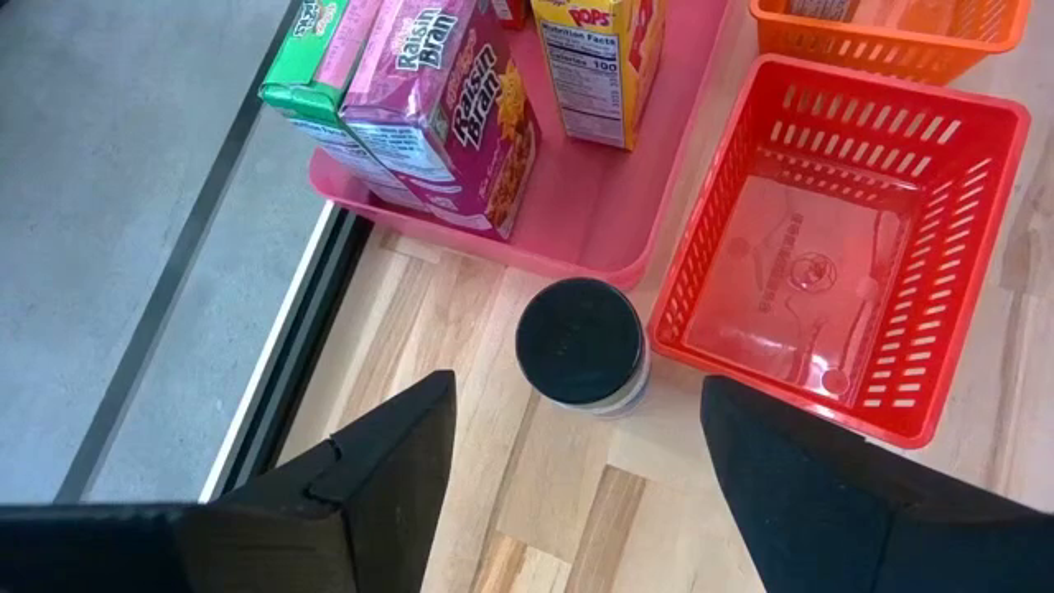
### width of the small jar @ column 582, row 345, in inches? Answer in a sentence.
The width of the small jar @ column 582, row 345 is 1.8 in.

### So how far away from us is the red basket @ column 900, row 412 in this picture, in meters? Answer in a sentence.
The red basket @ column 900, row 412 is at a depth of 0.216 m.

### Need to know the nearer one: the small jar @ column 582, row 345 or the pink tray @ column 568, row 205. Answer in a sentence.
Looking at the small jar @ column 582, row 345 and the pink tray @ column 568, row 205, what sits nearer the lens is the small jar.

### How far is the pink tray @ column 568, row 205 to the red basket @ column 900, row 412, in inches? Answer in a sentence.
The distance separating the pink tray @ column 568, row 205 and the red basket @ column 900, row 412 is roughly 7.6 in.

